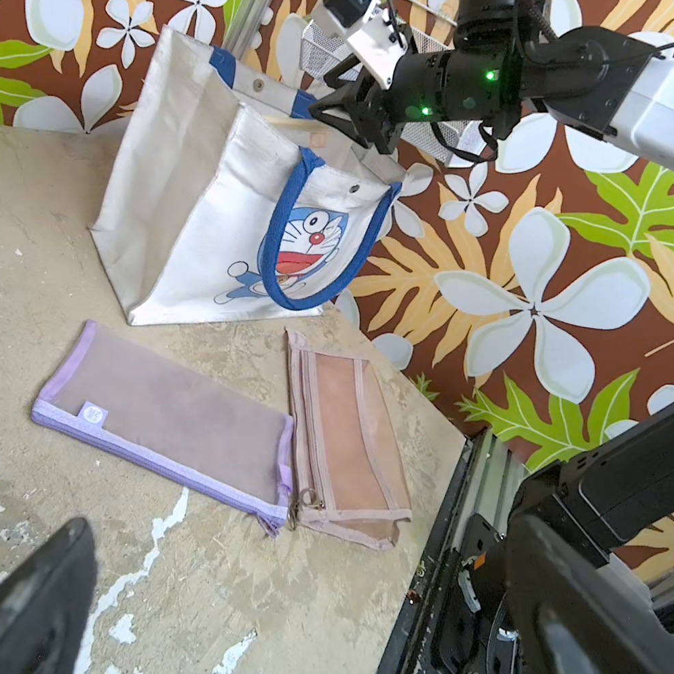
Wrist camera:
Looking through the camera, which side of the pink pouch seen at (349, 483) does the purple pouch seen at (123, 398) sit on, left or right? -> Left
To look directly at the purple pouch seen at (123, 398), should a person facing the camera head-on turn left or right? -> Right
